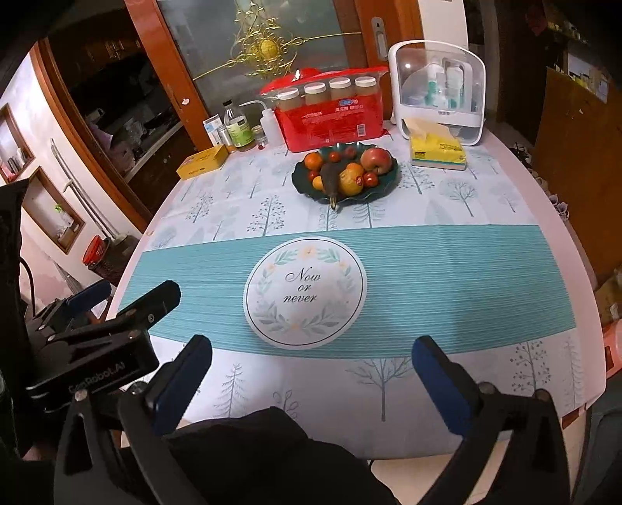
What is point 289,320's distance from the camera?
0.351 metres

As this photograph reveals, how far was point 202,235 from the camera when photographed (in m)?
0.521

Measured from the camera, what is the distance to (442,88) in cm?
43.2

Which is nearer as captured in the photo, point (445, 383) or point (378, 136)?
point (445, 383)

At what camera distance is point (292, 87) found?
0.472 meters

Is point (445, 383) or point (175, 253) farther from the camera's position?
point (175, 253)

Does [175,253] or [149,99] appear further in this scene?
[149,99]

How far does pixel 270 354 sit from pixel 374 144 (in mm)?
529

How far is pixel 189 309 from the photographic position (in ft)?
1.331

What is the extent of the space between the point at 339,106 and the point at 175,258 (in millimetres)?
558

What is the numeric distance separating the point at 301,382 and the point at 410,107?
64.1 centimetres

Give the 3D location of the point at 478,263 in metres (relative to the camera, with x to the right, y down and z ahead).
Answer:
(0.275, -0.006, 0.323)

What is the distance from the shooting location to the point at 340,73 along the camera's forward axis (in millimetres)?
446

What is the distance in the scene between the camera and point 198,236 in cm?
52.4

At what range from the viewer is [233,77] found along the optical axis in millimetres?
595

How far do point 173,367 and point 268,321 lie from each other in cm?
27.8

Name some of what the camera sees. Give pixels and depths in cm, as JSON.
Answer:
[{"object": "red apple", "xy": [375, 160], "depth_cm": 44.7}, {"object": "round white mat", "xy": [305, 291], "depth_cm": 37.2}, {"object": "dark green plate", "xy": [389, 183], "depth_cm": 45.3}, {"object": "darkened banana", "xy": [331, 180], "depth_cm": 43.2}]

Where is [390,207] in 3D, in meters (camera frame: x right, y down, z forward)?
(0.153, -0.116, 0.432)
